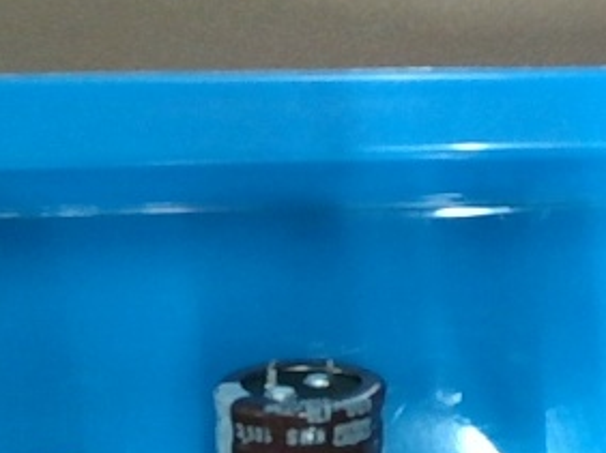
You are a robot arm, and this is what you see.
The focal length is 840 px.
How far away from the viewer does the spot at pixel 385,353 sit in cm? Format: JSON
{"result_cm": 16.4}

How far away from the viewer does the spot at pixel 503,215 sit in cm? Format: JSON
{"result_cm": 16.1}

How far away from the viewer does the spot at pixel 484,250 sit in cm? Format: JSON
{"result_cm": 16.2}

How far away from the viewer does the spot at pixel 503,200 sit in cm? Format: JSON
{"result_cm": 15.9}

